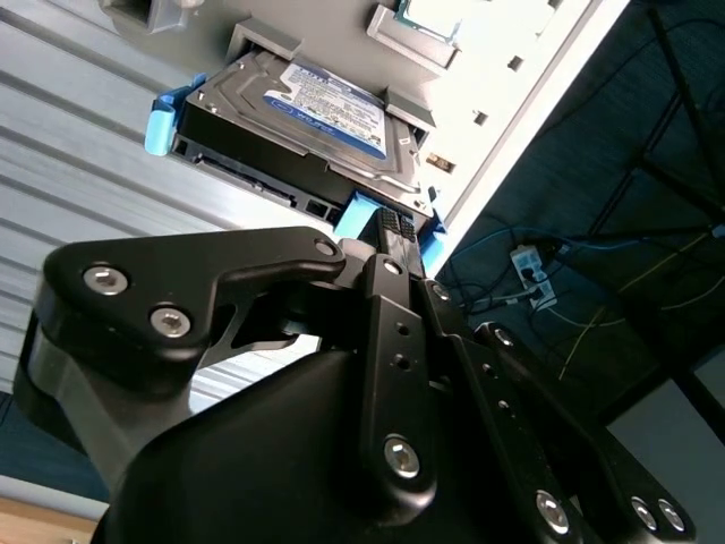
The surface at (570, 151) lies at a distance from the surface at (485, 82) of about 0.965 m.
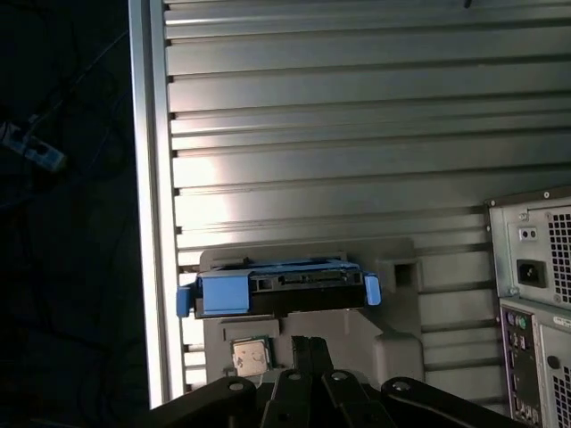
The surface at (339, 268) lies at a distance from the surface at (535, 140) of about 0.303 m.
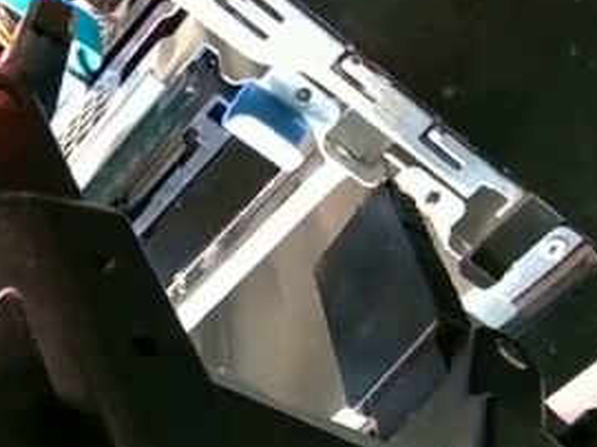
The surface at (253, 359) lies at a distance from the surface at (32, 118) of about 0.196 m.
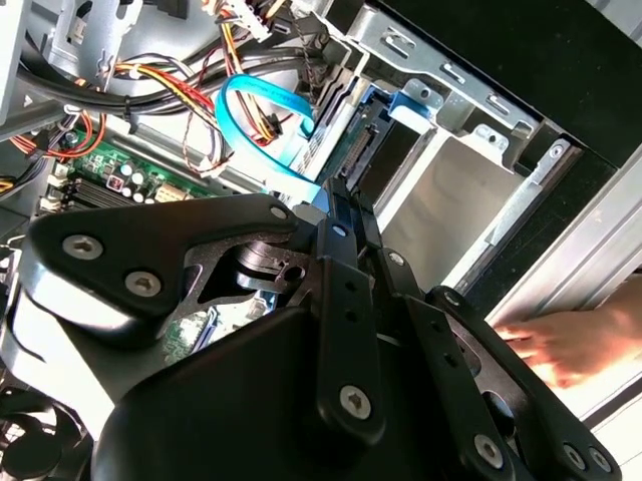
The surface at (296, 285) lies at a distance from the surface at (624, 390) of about 0.494 m.
